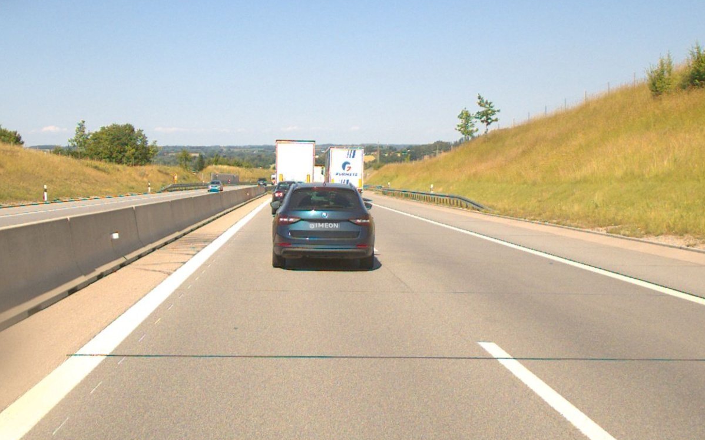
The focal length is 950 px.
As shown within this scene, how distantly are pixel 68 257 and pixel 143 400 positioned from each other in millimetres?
7677

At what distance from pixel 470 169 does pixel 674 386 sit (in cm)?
6609

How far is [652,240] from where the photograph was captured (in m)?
25.8

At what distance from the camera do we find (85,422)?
19.5ft

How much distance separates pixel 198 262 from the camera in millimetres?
17252

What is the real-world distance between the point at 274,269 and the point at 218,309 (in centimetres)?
407

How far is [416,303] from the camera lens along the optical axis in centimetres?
1199

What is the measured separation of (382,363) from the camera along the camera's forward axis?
7.88 metres

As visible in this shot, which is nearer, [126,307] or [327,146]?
[126,307]

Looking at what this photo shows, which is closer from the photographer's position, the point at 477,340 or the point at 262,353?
the point at 262,353

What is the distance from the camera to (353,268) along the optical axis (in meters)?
16.5

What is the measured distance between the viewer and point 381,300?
39.9ft

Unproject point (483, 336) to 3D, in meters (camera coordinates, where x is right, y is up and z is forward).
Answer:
(1.30, -1.10, 9.58)

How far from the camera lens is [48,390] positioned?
22.2 ft

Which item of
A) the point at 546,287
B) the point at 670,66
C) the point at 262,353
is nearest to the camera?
the point at 262,353

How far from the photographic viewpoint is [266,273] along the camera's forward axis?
51.4ft

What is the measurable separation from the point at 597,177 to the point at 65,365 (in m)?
37.7

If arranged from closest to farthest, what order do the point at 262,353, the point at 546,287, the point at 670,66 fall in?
the point at 262,353
the point at 546,287
the point at 670,66

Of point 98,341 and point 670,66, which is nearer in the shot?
point 98,341

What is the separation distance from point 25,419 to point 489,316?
6.12 meters

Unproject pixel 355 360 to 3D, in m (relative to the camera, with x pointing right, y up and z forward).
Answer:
(0.02, -1.13, 8.09)

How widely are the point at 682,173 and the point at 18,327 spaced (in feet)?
92.8

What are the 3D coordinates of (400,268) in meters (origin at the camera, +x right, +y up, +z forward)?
(0.83, -0.80, 16.65)
